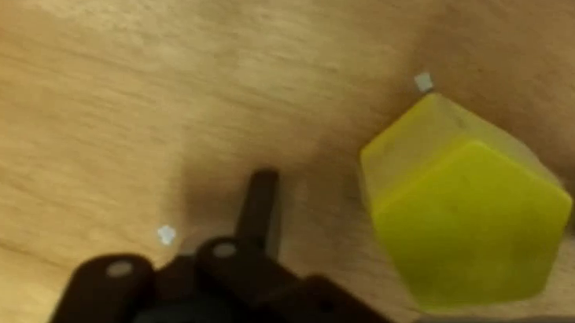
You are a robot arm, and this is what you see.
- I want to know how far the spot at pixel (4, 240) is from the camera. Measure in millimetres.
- Approximately 171 mm.
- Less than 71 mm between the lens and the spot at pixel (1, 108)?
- nope
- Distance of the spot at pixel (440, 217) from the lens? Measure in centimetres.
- Maybe 12 cm.
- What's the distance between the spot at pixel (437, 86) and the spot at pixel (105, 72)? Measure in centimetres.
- 9 cm or so.
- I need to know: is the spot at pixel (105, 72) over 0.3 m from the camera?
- nope
